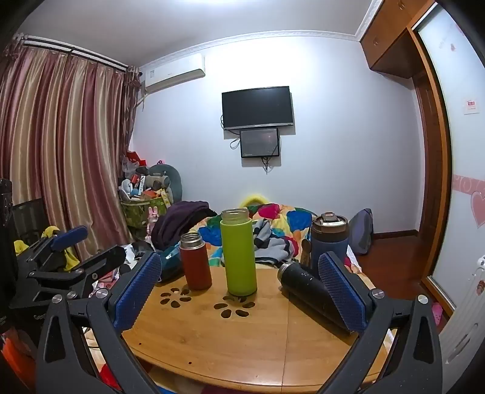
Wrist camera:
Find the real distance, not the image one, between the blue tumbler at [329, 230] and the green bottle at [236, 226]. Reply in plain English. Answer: I'd say 17.2 cm.
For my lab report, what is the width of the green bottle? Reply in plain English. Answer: My estimate is 6.0 cm.
